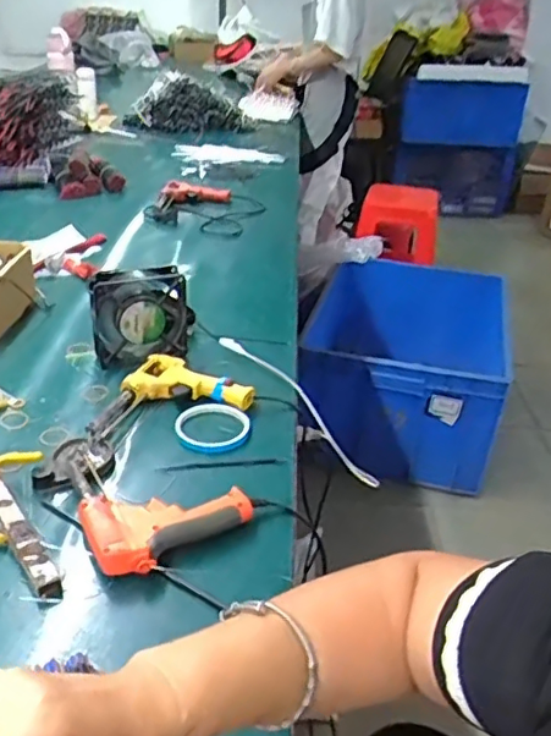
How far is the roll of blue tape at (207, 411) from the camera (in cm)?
81.1
